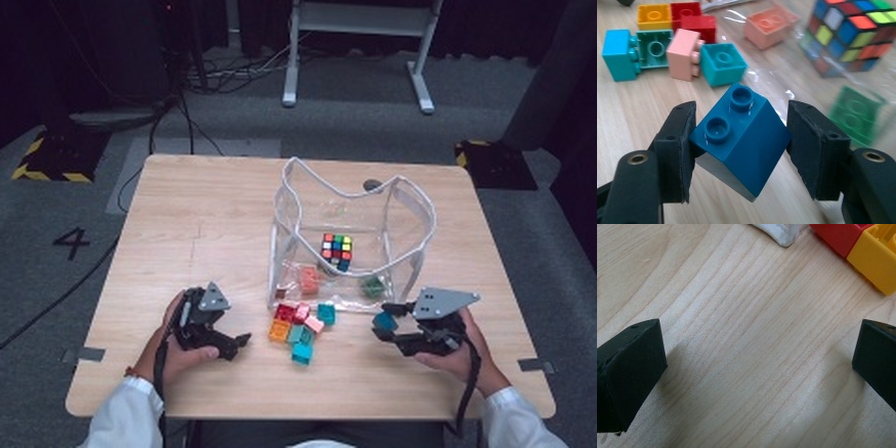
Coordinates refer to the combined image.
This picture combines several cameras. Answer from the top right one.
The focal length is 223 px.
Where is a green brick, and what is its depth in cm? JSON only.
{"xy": [857, 112], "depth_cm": 16.5}
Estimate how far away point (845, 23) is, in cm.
17.8
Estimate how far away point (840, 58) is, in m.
0.192
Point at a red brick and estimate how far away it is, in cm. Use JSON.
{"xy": [695, 19], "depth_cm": 20.5}
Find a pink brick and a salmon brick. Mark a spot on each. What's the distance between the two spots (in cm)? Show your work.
Pink brick: at (684, 54), depth ≈ 17.7 cm
Salmon brick: at (767, 24), depth ≈ 22.6 cm
Offset in the image plane ≈ 8.6 cm
Depth offset = 22.6 − 17.7 = 4.9 cm
Straight-line distance = √(offset in the image plane² + depth offset²) = √(8.6² + 4.9²) = 9.9 cm
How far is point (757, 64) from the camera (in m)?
0.219
